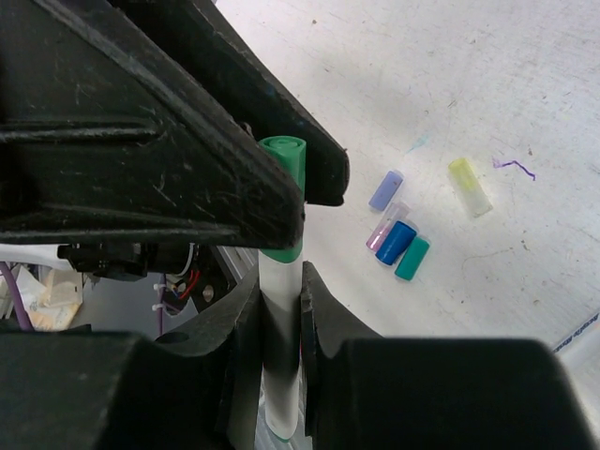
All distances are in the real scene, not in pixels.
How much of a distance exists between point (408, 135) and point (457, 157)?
45mm

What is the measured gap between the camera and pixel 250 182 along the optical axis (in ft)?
0.24

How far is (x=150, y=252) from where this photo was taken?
418 mm

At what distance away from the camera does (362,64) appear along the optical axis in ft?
1.08

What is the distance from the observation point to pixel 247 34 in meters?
0.47

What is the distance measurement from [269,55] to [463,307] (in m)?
0.35

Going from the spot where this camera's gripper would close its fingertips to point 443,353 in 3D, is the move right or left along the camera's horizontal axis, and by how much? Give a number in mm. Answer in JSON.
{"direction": "right", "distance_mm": 20}

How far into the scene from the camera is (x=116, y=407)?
33mm

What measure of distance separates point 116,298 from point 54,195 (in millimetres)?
638

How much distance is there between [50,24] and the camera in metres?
0.07

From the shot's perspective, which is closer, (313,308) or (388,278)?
(313,308)

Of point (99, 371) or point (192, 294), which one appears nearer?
point (99, 371)

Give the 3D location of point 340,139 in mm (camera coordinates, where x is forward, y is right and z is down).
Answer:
(334, 37, -83)

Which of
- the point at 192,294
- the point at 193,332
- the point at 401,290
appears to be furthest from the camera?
the point at 192,294

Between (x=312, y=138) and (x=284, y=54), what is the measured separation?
1.192 ft

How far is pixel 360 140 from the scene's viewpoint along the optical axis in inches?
12.50

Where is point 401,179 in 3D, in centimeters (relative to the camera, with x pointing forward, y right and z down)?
(28.2, 7.8, -3.9)

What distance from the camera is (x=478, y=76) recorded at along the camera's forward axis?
0.25m

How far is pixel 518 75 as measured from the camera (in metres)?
0.23

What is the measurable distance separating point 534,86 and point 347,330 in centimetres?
22.7

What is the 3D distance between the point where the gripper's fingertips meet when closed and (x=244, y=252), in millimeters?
286

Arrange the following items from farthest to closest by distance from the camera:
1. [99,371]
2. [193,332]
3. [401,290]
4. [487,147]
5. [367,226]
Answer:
[367,226]
[401,290]
[487,147]
[193,332]
[99,371]

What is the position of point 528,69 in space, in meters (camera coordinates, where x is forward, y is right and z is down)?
(0.230, 0.144, -0.102)

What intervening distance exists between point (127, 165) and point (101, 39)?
0.081 ft

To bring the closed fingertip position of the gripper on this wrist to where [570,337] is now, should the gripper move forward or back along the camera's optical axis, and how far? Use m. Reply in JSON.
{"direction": "forward", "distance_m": 0.042}

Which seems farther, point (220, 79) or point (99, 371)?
point (220, 79)

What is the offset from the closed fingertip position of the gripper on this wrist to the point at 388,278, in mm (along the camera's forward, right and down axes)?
(129, 73, 20)
